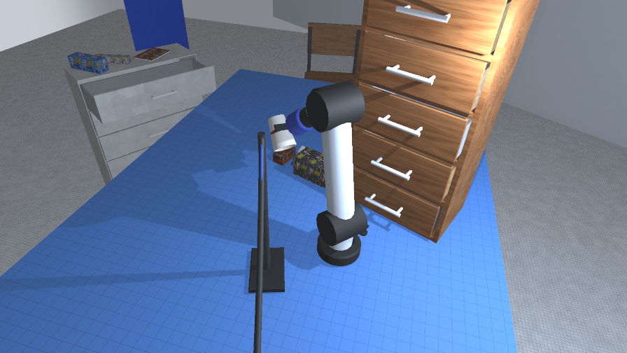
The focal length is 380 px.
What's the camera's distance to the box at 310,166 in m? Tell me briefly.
In camera coordinates, the box at 310,166 has a depth of 1.196 m.
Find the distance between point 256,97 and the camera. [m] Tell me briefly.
The range from the camera to point 256,97 is 1.700 m.
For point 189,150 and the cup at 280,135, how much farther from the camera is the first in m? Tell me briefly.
From the viewpoint, point 189,150 is farther than the cup at 280,135 by approximately 0.285 m.
